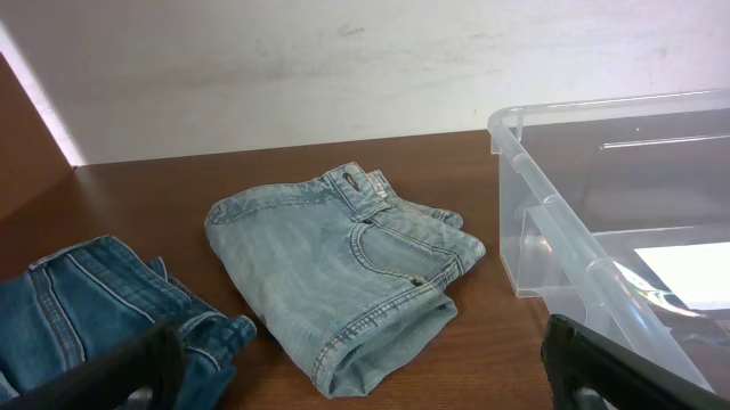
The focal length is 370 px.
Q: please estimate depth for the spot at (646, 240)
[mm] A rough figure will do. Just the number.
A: 344
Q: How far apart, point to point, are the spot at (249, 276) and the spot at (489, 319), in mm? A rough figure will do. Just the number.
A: 202
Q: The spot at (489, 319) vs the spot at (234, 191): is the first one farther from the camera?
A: Nope
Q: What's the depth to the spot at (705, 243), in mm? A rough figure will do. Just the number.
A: 333
